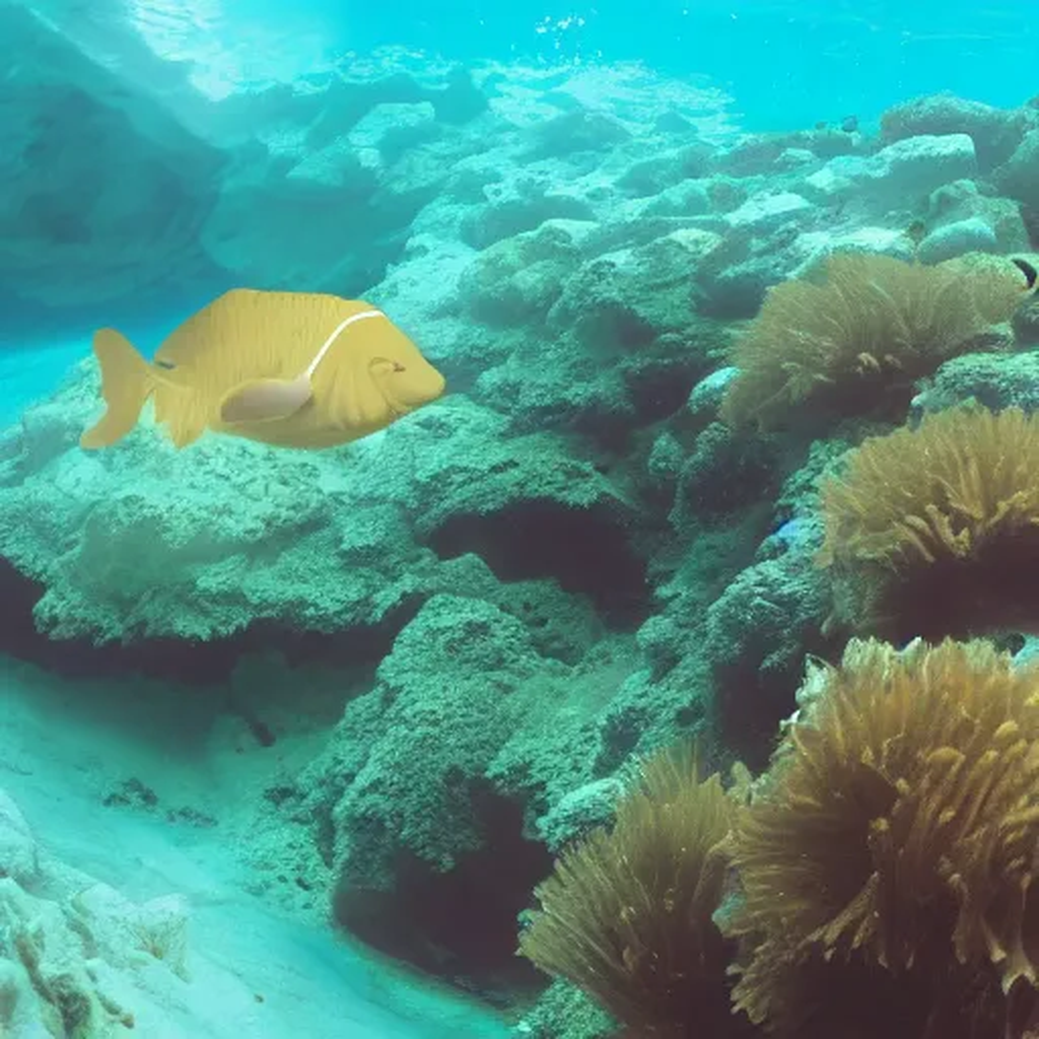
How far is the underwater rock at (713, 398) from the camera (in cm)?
394.1
